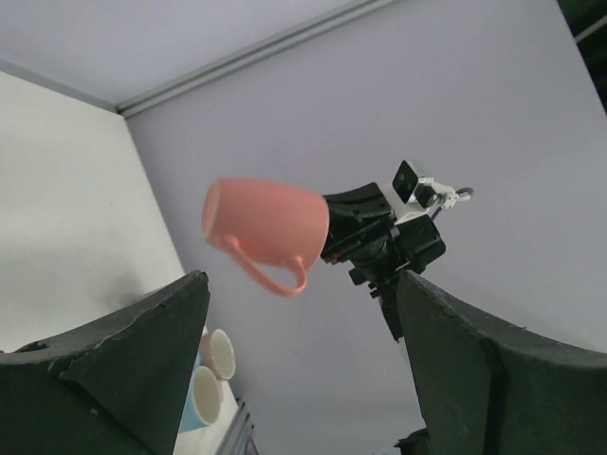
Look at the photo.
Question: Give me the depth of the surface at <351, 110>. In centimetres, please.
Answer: around 79.2 centimetres

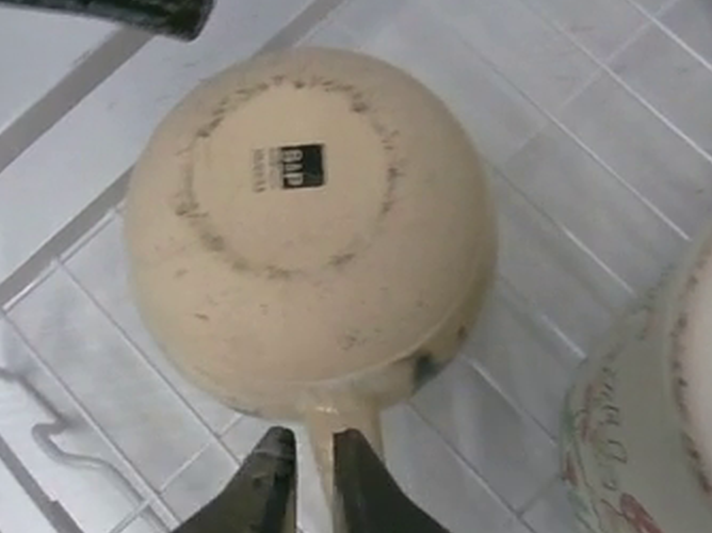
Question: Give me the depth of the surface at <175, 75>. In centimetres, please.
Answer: around 35.6 centimetres

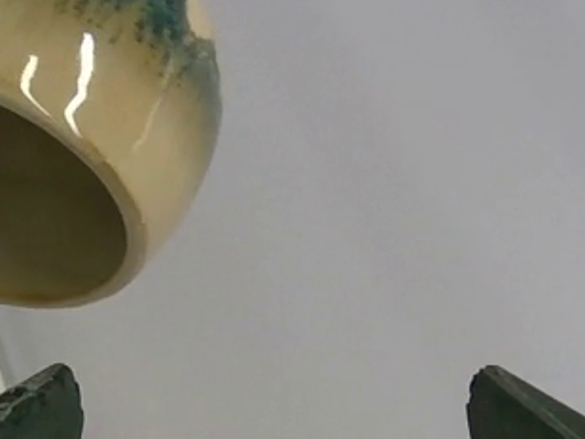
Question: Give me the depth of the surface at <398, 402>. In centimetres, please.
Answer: around 55.3 centimetres

